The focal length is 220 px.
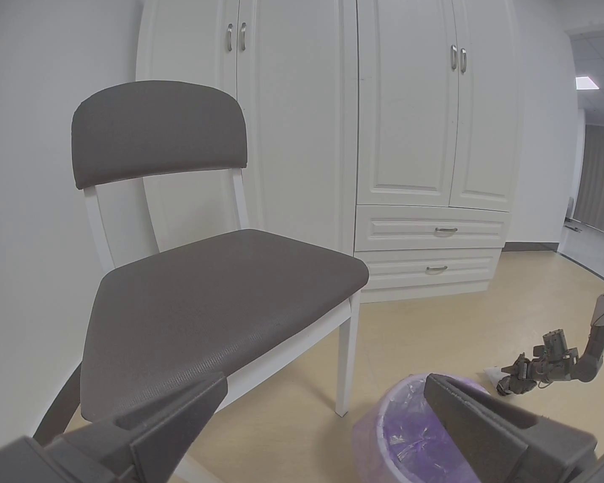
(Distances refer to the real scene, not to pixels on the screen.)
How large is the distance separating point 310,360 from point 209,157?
2.137ft

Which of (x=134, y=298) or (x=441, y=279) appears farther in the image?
(x=441, y=279)

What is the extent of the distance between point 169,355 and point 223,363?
2.03 inches

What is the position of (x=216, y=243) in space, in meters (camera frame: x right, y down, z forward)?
(-0.178, 0.002, 0.445)

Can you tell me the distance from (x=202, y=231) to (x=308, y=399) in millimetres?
681

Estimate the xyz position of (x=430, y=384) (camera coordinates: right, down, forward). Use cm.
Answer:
(5.5, 6.1, 7.3)

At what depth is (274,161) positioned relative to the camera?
732 mm

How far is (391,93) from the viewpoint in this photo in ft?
2.13

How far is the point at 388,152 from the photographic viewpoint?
71.9 cm

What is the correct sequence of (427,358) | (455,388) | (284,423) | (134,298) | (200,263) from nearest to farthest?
(455,388), (134,298), (200,263), (284,423), (427,358)

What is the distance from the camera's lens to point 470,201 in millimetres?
767

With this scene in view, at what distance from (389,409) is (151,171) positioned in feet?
2.04

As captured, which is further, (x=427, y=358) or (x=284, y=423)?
(x=427, y=358)

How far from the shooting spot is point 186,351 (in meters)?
0.17

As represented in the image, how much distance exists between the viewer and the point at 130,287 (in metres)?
0.29

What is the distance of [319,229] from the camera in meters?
0.81

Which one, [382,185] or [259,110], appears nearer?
[259,110]

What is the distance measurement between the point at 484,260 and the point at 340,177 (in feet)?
2.69

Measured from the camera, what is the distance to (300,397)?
514mm

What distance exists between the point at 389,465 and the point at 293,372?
460mm

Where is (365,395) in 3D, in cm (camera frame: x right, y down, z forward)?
(17.5, 43.1, 50.3)

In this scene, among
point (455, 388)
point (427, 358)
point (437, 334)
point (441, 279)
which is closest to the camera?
point (455, 388)

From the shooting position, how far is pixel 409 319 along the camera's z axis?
0.80 m
